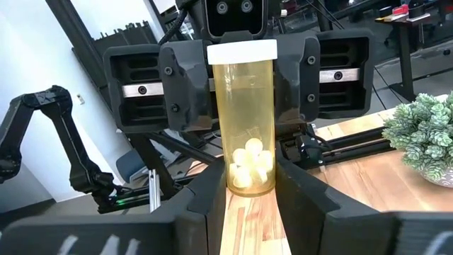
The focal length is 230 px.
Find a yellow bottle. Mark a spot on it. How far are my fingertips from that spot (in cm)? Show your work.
Where the fingertips would meet: at (253, 166), depth ≈ 10.9 cm
Yellow bottle: at (239, 59), depth ≈ 8.0 cm
Forward = object depth − fingertip depth = 8.0 − 10.9 = -2.9 cm
Right of the fingertips ≈ -0.8 cm
Down from the fingertips ≈ -4.2 cm
Straight-line distance = √(forward² + right² + down²) = √((-2.9)² + (-0.8)² + (-4.2)²) = 5.2 cm
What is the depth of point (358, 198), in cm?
41.6
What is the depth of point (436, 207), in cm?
35.0
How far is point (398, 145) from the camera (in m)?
0.37
